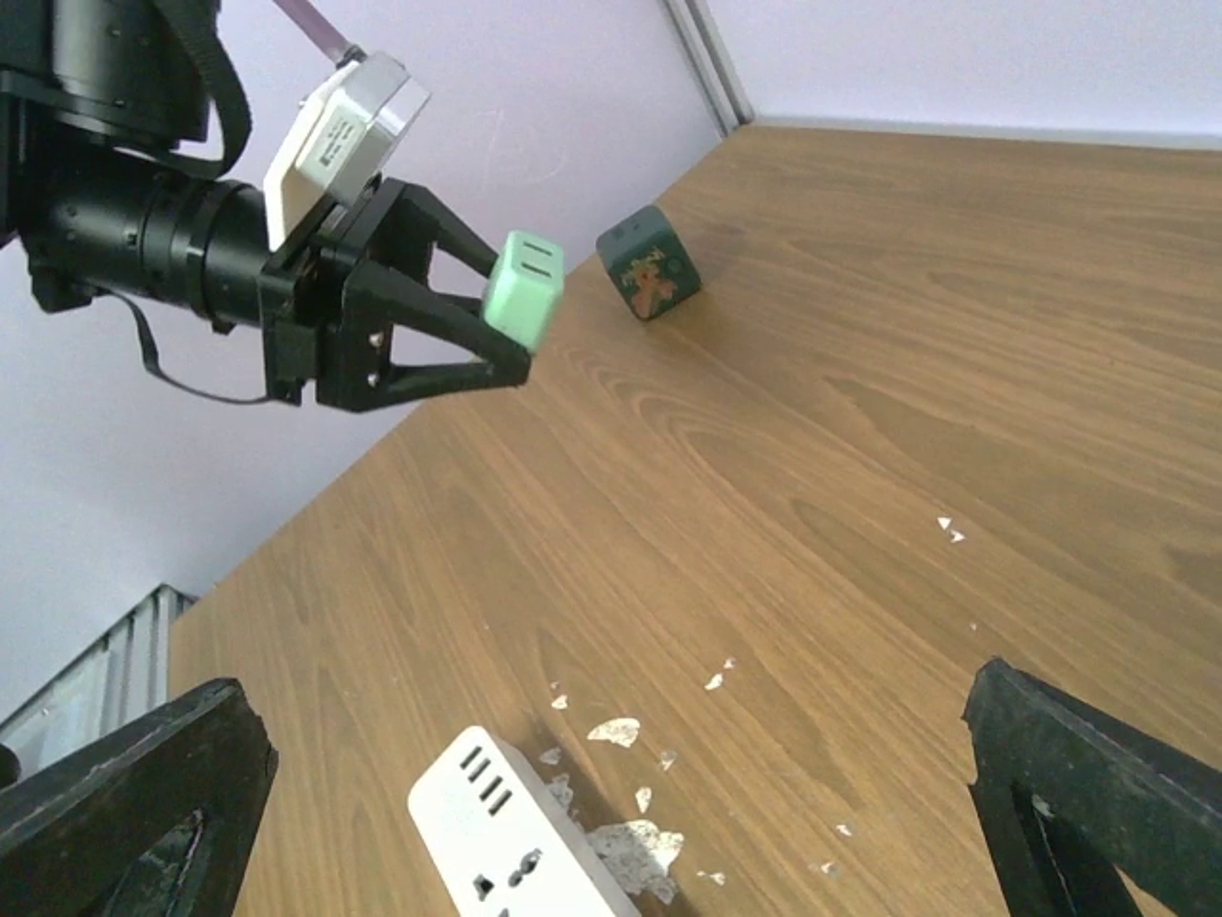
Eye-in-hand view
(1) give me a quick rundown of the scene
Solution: A black robot arm at the upper left holds a small mint green block with two slots over a wood-grain table. A dark green cube with an orange design sits near the back wall, and a white power strip is at the bottom of the view with pale flakes scattered around it. The dark jaws of the camera's own gripper show at the lower left and right.
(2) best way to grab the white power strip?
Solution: Grip across its narrow sides, clear of the sockets.
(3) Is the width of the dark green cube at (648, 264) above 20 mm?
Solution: Yes.
